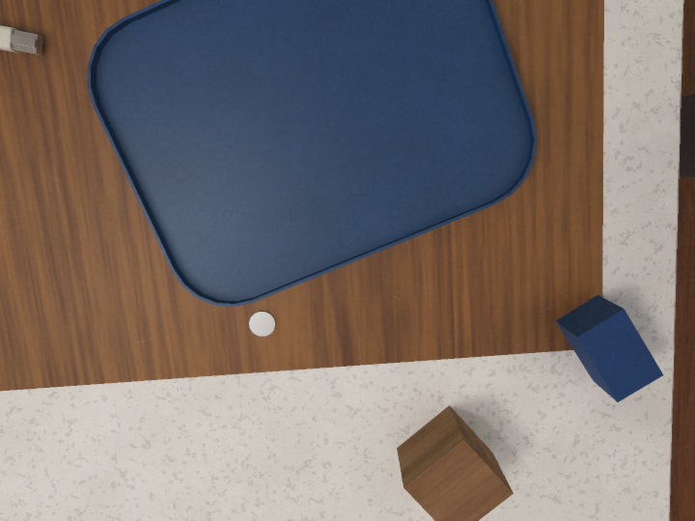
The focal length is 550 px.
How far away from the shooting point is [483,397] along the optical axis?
39.4 cm

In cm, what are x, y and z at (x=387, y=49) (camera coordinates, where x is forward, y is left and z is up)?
(34.9, -2.5, 13.4)

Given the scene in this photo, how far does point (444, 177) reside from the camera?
14.30 inches

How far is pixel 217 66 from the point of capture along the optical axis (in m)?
0.351

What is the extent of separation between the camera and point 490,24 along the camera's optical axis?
1.137 ft

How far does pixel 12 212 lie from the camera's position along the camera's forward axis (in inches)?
14.59

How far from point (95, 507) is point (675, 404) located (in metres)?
0.851

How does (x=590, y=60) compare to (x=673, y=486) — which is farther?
(x=673, y=486)

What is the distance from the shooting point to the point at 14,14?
34.9 centimetres

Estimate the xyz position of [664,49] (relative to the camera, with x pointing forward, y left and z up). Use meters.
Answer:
(0.353, -0.203, 0.135)

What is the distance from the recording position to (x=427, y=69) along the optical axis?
351 mm

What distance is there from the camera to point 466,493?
1.156ft

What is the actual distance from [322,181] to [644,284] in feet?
0.761

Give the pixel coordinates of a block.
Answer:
[452,470]

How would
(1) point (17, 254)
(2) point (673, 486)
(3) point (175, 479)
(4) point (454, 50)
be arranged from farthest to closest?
1. (2) point (673, 486)
2. (3) point (175, 479)
3. (1) point (17, 254)
4. (4) point (454, 50)

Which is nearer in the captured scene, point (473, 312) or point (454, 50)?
point (454, 50)

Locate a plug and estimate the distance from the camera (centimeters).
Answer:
(20, 41), 34.0 centimeters

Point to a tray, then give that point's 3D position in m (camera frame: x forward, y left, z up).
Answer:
(307, 130), at (0.358, 0.026, 0.085)

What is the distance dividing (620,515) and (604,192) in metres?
0.242

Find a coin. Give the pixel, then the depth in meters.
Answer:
(262, 323), 0.382 meters
